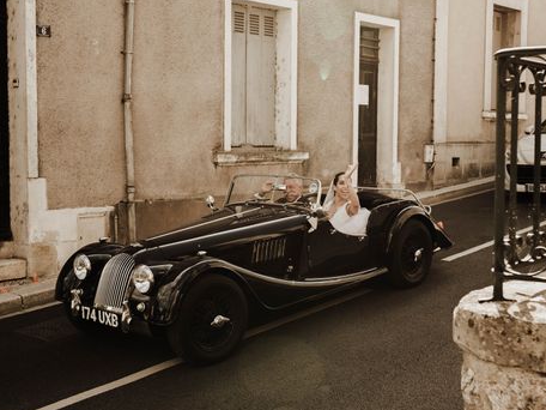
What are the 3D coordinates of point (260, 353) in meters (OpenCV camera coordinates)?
(-0.10, 1.13, 5.71)

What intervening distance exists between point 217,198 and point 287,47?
2791mm

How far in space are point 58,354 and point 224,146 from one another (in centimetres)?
534

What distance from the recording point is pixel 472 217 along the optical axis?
11172 mm

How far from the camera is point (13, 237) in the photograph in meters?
8.82

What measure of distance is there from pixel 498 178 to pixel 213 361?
10.8ft

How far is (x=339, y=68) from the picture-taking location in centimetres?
1254

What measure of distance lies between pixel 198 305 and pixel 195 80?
5427mm

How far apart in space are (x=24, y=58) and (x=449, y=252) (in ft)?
17.7

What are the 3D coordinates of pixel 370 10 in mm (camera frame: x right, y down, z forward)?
(1706, -3401, 13002)

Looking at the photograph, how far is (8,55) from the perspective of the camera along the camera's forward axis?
8800 millimetres

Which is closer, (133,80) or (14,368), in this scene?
(14,368)

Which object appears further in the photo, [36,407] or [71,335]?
[71,335]

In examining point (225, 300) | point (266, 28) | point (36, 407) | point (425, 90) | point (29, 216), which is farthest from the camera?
point (425, 90)

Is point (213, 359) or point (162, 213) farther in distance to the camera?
point (162, 213)

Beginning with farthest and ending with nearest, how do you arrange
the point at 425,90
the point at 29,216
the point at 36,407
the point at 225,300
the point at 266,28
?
the point at 425,90 → the point at 266,28 → the point at 29,216 → the point at 225,300 → the point at 36,407

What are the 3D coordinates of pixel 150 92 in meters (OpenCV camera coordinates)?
(-1.59, -1.45, 9.76)

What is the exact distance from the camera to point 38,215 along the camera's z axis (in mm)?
8684

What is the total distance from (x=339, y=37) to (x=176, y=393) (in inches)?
345

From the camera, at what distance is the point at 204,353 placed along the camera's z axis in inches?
214

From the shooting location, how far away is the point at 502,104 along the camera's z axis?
9.17 ft

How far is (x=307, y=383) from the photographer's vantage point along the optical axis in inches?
196

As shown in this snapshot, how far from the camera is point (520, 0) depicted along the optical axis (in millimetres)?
16393
